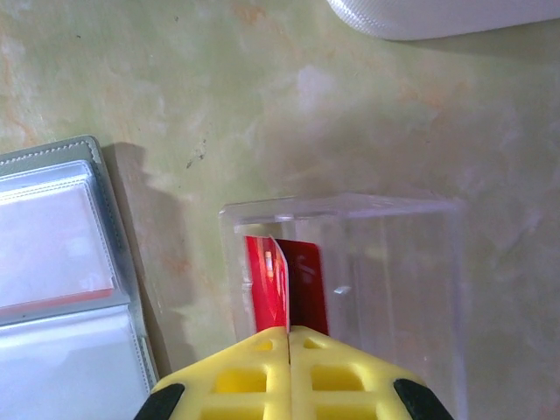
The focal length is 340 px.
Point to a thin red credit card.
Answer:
(278, 284)

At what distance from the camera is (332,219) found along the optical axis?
0.523ft

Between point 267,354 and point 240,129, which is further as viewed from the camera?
point 240,129

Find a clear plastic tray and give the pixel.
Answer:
(368,262)

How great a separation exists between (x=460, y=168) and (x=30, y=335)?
0.733 feet

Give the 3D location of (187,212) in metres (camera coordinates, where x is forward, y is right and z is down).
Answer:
(0.165, -0.046, 0.001)

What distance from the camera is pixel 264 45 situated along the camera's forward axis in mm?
154

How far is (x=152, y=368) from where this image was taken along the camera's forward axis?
17.1 cm

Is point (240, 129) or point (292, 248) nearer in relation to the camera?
point (292, 248)

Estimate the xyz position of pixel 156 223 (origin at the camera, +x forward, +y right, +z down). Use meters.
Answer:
(0.167, -0.062, 0.006)

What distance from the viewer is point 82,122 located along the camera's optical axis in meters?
0.16

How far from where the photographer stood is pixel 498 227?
0.512ft

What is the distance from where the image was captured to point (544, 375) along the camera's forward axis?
0.534ft

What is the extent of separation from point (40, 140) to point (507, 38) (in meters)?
0.22

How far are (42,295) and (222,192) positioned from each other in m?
0.10

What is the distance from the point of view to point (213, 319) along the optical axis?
0.561 ft

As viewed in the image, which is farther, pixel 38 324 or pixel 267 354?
pixel 38 324

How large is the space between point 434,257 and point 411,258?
11 millimetres

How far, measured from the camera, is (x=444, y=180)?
155mm
